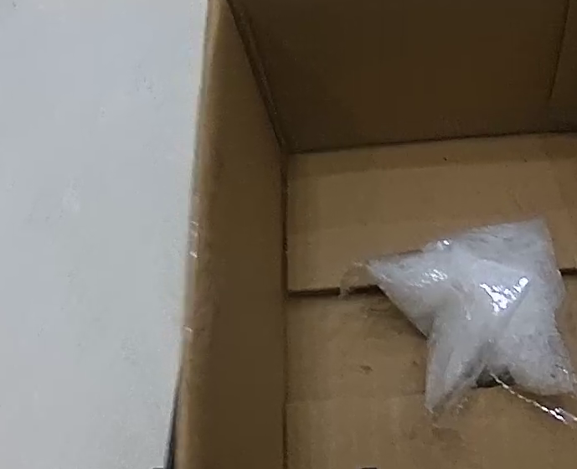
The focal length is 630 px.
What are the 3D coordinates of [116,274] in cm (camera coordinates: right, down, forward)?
(-7.6, 1.7, 26.9)

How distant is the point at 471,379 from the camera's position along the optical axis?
0.17 m

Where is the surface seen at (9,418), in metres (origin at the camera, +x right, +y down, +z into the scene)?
(-0.123, 0.078, 0.245)

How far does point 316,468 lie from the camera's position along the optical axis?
0.625ft

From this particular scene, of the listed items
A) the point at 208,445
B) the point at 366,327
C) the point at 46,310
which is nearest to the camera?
the point at 208,445

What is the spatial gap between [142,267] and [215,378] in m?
0.14

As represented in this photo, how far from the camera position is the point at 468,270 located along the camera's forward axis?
0.600 ft

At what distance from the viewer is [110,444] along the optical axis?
228 mm

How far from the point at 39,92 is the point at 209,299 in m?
0.27

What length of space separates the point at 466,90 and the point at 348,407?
0.401 feet

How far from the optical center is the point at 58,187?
0.31 metres

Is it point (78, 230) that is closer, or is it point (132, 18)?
point (78, 230)

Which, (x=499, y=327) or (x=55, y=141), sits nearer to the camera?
(x=499, y=327)

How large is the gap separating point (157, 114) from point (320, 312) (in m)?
0.15

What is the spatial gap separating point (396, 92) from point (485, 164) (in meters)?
0.04

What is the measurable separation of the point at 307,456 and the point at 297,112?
125 millimetres

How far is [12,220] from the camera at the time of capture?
30.4 centimetres

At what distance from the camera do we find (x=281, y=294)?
0.707 ft

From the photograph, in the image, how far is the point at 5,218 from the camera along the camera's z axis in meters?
0.31

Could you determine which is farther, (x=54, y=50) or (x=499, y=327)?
(x=54, y=50)

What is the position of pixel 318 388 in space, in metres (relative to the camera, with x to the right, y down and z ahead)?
(0.010, 0.052, 0.207)

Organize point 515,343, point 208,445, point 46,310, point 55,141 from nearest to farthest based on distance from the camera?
1. point 208,445
2. point 515,343
3. point 46,310
4. point 55,141

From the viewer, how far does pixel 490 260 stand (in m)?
0.18
